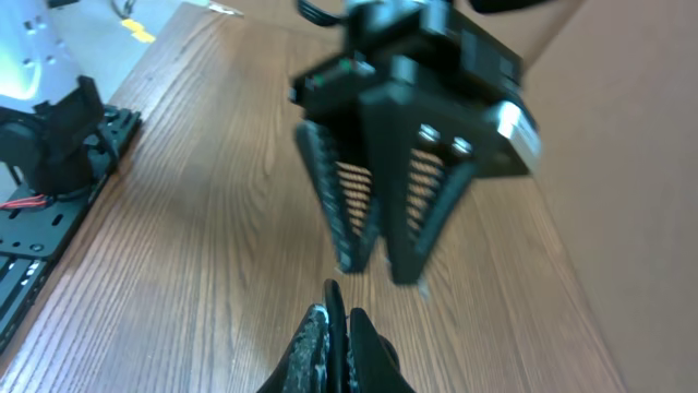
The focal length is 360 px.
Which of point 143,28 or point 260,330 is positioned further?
point 143,28

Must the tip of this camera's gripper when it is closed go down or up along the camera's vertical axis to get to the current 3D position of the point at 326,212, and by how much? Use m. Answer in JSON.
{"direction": "up", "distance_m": 0.026}

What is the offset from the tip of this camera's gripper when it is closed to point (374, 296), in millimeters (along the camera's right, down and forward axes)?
(38, 101, 378)

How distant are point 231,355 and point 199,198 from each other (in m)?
0.215

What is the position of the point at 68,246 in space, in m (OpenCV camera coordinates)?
(-0.316, 0.058, 0.398)

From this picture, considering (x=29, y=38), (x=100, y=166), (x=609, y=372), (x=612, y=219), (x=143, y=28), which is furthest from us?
(x=143, y=28)

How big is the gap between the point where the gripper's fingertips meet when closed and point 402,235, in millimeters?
56

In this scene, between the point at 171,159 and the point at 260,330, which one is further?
the point at 171,159

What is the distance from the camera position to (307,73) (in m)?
0.178

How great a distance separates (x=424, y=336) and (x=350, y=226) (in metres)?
0.346

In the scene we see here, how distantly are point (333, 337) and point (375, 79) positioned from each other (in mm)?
98

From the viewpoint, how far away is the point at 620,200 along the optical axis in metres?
0.566

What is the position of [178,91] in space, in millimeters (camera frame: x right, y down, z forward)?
(-289, -179, 608)

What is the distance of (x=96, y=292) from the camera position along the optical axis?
0.379 meters

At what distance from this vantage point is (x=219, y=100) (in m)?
0.624

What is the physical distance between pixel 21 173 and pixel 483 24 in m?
0.903

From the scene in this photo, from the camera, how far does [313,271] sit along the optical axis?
1.539 feet

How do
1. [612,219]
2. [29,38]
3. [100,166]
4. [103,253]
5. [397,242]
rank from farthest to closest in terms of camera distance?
[612,219]
[100,166]
[103,253]
[29,38]
[397,242]

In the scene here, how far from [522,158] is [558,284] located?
495mm

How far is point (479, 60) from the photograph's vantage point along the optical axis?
0.134 meters

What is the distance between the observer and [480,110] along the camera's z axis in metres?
0.154

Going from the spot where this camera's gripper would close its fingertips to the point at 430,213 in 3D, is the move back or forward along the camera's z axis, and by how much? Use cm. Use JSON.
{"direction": "forward", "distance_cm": 6.2}

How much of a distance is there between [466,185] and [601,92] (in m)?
0.668

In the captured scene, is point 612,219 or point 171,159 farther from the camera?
point 612,219

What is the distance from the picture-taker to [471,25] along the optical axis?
5.04 inches

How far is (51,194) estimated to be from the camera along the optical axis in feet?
1.303

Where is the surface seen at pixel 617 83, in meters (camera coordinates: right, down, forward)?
(0.480, -0.196, 0.619)
